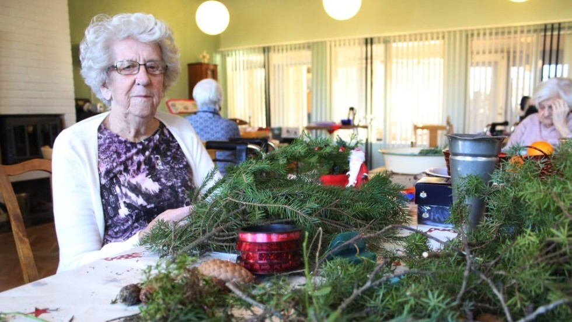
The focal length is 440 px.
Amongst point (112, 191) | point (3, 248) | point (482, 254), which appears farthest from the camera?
point (3, 248)

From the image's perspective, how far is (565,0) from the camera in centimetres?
582

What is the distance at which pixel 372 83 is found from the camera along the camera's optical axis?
7008mm

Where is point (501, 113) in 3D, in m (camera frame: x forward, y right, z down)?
(6.38, 3.10, -0.69)

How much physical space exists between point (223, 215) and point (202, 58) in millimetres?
6820

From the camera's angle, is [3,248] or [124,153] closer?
[124,153]

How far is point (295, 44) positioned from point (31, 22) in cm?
402

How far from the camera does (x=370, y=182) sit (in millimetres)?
1008

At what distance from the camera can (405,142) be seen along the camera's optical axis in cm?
698

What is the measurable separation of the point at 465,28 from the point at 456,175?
625 centimetres

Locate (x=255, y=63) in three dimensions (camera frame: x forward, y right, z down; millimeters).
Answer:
(7801, -531, -1711)

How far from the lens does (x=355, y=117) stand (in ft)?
23.0

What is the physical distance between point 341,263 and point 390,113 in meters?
6.67

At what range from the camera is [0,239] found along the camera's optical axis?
3779mm

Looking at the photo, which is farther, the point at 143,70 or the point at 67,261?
the point at 143,70

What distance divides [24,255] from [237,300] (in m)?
0.97

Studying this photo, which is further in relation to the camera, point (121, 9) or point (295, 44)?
point (295, 44)

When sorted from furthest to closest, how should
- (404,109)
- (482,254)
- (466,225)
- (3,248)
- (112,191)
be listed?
(404,109) → (3,248) → (112,191) → (466,225) → (482,254)

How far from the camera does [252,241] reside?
26.8 inches

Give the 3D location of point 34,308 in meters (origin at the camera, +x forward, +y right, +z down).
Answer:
(0.62, -0.35, 0.21)

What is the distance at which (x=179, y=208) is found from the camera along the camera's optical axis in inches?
47.0

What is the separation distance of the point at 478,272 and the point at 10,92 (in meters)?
5.01

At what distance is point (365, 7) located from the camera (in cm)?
679
